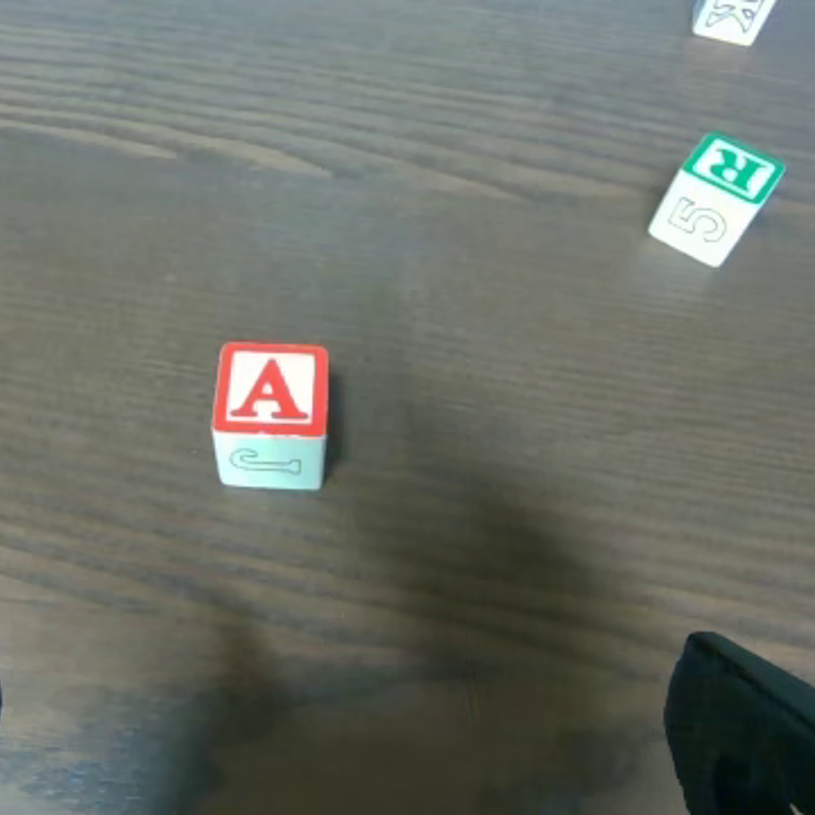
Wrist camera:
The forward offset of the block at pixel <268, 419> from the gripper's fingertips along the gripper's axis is 10.1 cm.
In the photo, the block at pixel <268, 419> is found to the left of the gripper.
